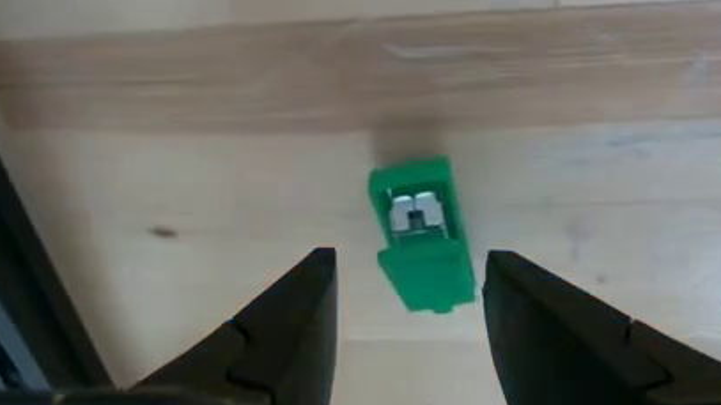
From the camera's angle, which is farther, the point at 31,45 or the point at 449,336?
the point at 449,336

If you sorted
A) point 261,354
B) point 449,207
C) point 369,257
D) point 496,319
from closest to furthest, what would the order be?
point 261,354
point 496,319
point 449,207
point 369,257

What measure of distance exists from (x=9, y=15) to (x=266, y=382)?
0.096m

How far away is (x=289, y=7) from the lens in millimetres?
106

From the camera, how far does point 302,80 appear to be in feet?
0.378

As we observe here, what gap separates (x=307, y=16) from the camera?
10.7 centimetres

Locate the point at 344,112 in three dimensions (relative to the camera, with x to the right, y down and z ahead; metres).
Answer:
(-0.003, -0.019, 0.119)

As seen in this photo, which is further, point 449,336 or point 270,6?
point 449,336

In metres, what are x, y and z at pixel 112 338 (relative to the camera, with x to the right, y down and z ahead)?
(-0.073, 0.040, 0.169)

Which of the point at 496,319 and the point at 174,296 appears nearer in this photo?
the point at 496,319

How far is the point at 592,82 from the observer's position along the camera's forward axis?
0.111m

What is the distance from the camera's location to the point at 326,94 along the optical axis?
0.117 metres

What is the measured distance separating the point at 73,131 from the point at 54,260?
4.4 cm

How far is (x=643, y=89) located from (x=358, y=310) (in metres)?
0.087

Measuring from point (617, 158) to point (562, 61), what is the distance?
2.6cm

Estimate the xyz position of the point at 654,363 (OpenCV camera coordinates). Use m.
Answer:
(0.033, 0.018, 0.065)

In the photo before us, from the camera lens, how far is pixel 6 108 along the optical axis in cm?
12.4

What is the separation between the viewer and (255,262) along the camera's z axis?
147mm

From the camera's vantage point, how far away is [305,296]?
85mm

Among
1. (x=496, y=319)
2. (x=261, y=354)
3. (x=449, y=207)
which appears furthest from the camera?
(x=449, y=207)

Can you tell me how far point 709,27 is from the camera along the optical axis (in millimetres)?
103

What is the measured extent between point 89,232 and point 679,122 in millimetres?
138

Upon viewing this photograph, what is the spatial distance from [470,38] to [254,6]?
0.041 m
